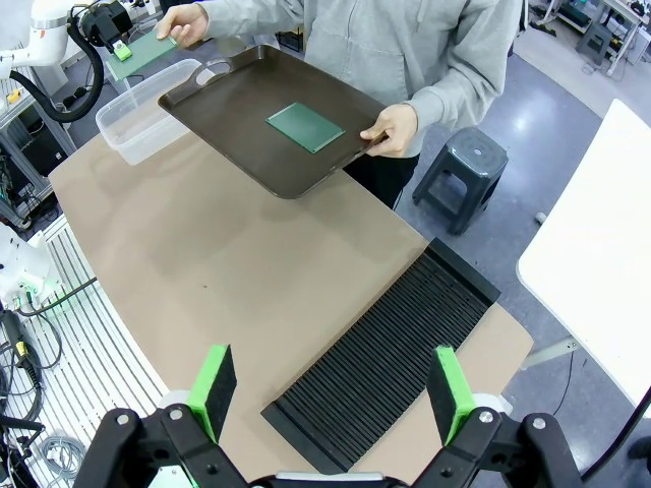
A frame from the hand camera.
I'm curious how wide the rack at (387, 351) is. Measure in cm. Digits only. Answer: 18.0
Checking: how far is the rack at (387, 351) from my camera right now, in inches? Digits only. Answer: 25.7
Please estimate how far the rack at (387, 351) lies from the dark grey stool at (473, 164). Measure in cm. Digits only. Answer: 115.3
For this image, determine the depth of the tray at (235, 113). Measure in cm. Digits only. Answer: 64.4
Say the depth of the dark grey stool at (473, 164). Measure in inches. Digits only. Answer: 58.7
